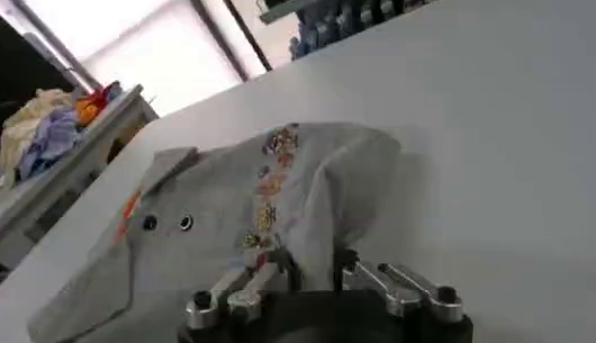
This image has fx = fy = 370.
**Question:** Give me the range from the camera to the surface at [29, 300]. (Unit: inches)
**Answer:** About 16.9 in.

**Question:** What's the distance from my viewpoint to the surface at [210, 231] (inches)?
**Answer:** About 11.6 in.

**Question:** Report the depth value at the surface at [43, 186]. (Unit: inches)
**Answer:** About 37.0 in.

